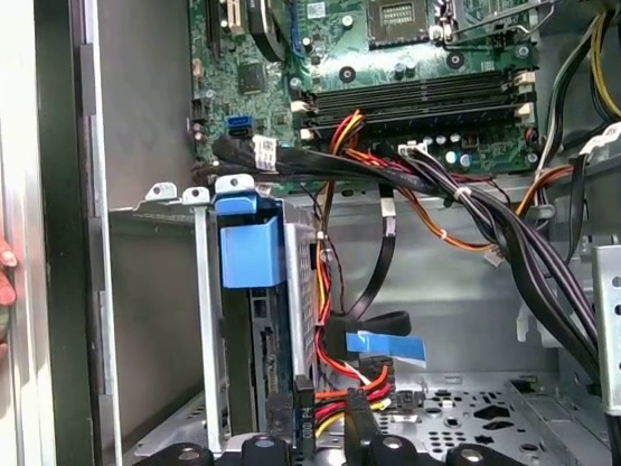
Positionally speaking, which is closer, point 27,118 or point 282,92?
point 282,92

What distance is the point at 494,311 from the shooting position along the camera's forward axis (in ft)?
1.053

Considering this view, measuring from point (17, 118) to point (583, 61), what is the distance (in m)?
0.454

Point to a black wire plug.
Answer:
(304, 404)

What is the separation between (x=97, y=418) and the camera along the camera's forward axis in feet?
0.600

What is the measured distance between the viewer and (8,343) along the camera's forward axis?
1.256 ft

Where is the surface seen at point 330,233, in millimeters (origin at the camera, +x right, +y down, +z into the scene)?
(15, 1, 338)

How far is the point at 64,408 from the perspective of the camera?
0.592 feet

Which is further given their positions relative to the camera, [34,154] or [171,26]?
[34,154]

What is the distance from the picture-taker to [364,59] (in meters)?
0.322

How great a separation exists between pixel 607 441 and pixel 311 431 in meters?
0.169

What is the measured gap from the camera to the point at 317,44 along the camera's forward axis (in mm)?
328

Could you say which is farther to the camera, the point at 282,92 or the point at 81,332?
the point at 282,92

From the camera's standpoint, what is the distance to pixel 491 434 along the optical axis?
0.243 m

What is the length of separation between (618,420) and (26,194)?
0.441 m

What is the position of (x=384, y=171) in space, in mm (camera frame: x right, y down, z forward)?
(42, -35, 258)

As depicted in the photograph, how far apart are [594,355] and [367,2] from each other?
0.869ft

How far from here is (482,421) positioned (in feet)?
0.854
